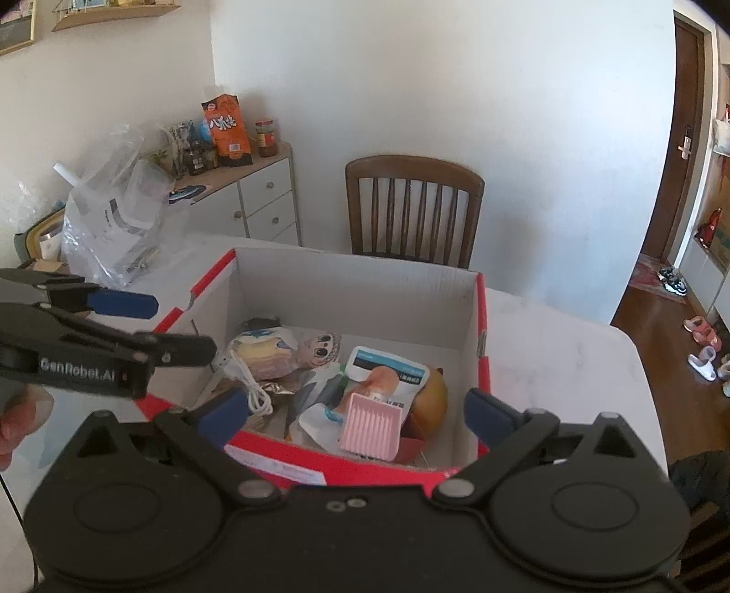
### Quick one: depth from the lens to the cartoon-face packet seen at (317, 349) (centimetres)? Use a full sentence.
The camera is separated from the cartoon-face packet seen at (317, 349) by 35.1 centimetres.

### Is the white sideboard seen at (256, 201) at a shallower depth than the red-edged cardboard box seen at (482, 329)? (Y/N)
N.

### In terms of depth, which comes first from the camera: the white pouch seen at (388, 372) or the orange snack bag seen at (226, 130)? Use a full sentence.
Between the white pouch seen at (388, 372) and the orange snack bag seen at (226, 130), the one more in the foreground is the white pouch.

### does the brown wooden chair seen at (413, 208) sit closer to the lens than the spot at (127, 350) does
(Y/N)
N.

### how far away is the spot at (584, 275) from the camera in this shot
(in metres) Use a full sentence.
From the viewpoint of this photo, the spot at (584, 275) is 0.977 metres away.

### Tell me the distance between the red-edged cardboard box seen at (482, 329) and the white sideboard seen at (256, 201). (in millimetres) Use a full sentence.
Going straight from the red-edged cardboard box seen at (482, 329) to the white sideboard seen at (256, 201) covers 964 millimetres.

